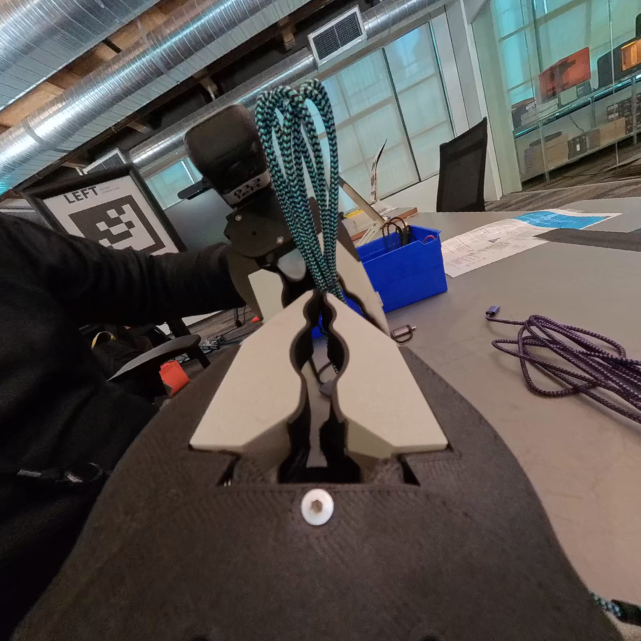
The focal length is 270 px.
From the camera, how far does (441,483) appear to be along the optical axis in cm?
5.7

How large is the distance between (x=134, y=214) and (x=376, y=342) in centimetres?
88.3

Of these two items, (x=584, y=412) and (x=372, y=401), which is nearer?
(x=372, y=401)

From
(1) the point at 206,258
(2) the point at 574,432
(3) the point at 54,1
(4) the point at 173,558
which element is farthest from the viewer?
(3) the point at 54,1

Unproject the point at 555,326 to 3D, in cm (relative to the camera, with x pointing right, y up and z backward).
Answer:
(22.3, -0.6, -25.6)

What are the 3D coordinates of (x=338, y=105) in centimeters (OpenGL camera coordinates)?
(28.5, 347.1, -435.8)

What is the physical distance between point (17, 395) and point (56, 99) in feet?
13.154

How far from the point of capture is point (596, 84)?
3636mm

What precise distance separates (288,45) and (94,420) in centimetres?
518.0

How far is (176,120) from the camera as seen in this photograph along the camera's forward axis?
4152mm

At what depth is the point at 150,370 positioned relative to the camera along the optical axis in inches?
24.93

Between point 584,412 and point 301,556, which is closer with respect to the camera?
point 301,556

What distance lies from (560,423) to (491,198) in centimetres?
531.4

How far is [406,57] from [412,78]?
27.8 centimetres

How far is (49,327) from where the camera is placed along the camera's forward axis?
0.299 m

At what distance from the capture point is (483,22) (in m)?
3.643

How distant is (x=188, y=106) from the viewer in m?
4.050

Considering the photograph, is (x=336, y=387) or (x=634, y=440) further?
(x=634, y=440)

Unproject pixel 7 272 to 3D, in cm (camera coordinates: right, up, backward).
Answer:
(-32.8, 5.0, -28.4)

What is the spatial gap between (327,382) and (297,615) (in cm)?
31.2

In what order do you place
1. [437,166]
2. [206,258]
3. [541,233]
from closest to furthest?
[206,258] → [541,233] → [437,166]

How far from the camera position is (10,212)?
3.900 meters

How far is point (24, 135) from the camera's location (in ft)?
9.074
